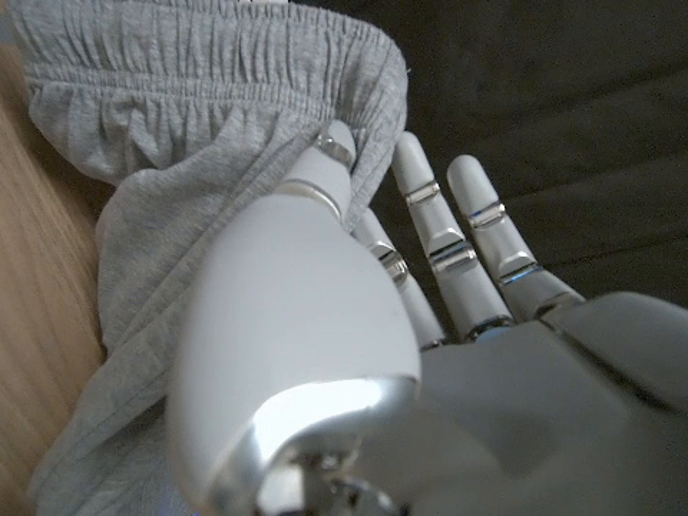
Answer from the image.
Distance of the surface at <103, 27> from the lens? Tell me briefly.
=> The surface at <103, 27> is at a depth of 14.6 cm.
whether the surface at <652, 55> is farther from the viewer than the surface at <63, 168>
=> yes
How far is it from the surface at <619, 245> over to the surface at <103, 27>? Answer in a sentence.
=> Between the surface at <619, 245> and the surface at <103, 27>, the distance is 56.7 cm.
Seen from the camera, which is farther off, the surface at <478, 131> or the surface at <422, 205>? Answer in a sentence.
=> Out of the surface at <478, 131> and the surface at <422, 205>, the one further from the camera is the surface at <478, 131>.
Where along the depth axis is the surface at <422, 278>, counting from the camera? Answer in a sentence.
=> The z-distance from the camera to the surface at <422, 278> is 53.9 cm.
